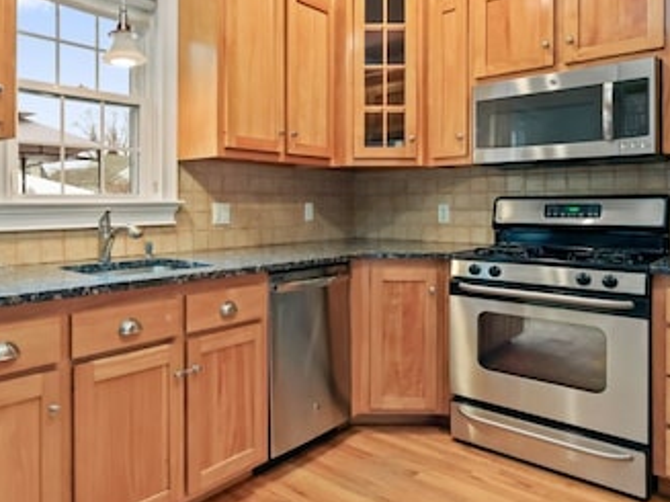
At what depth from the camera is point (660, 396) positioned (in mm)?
2597

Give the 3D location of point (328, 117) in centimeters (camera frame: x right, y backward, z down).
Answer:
(-6, -321, -77)

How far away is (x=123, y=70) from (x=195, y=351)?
4.79 ft

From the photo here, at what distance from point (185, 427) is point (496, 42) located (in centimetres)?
246

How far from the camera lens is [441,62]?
3.25 m

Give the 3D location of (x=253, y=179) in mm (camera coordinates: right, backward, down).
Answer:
(-491, -3195, -421)

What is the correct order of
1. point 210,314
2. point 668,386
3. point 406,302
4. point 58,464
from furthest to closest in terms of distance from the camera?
point 406,302 → point 668,386 → point 210,314 → point 58,464

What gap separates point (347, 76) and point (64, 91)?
1.60m

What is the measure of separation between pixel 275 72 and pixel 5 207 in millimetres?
1502

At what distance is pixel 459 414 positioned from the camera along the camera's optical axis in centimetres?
303

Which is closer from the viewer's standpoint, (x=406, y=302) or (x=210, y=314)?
(x=210, y=314)

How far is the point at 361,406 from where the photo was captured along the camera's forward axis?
3093mm

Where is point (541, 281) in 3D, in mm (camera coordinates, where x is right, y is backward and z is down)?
(882, -2750, 122)

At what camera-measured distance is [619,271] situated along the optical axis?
8.52 ft

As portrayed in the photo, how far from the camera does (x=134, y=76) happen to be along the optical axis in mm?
2622

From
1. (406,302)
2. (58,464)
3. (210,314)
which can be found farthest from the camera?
(406,302)

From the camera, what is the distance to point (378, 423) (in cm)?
323

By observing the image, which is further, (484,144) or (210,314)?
(484,144)

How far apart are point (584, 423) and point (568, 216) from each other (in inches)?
41.7

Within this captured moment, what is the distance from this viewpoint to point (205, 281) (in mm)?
2092

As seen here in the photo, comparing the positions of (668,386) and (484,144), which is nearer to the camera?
(668,386)

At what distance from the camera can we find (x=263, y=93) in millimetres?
2772

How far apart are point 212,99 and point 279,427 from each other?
60.5 inches
